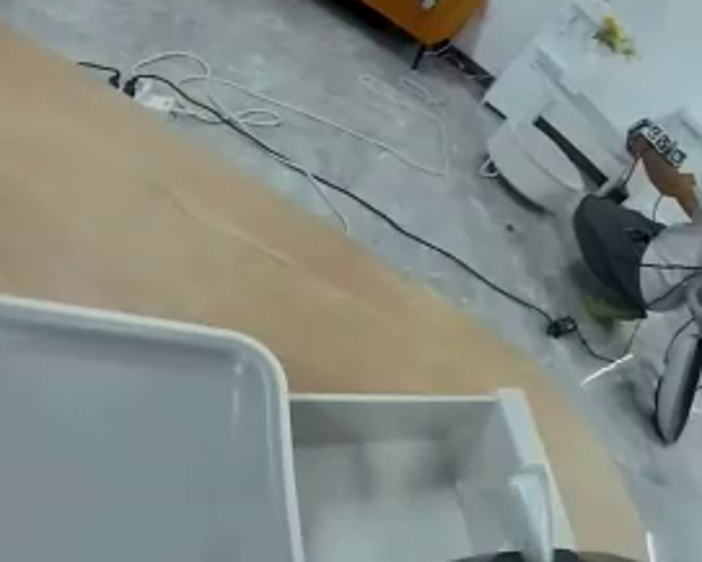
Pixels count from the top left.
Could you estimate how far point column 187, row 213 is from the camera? 26.8 cm
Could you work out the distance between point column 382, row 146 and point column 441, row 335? 118.8 cm
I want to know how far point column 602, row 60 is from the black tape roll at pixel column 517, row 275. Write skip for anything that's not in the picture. skip
